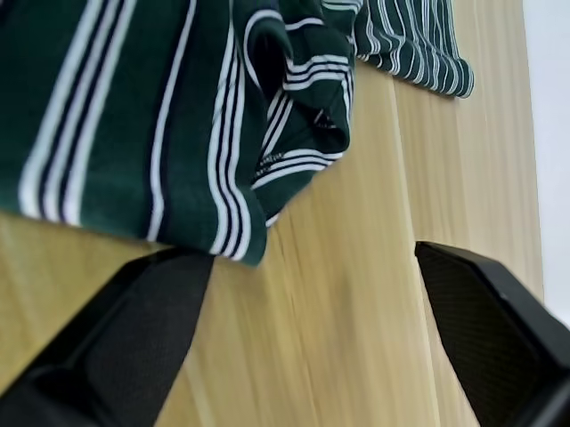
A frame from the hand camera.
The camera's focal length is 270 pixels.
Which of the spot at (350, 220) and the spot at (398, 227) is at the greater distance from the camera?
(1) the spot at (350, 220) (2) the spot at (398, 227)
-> (2) the spot at (398, 227)
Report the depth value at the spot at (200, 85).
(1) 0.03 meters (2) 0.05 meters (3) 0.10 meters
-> (3) 0.10 meters
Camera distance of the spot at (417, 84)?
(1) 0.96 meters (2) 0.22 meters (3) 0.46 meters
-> (2) 0.22 meters
